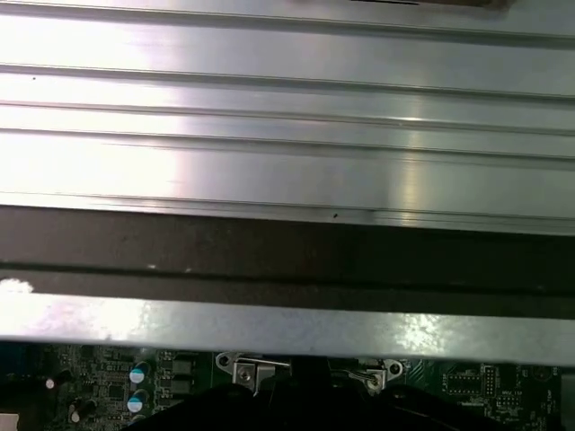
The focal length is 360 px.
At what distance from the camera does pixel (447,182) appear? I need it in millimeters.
Maybe 218 millimeters.
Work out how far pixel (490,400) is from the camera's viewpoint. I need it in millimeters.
The camera is 202 millimeters from pixel (490,400).
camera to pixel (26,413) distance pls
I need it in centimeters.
Its depth is about 17.3 centimeters.
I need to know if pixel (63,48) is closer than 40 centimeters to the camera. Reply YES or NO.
YES
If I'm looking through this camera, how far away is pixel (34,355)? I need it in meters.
The camera is 0.194 meters from pixel (34,355).
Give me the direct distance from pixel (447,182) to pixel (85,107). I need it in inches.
8.8 inches
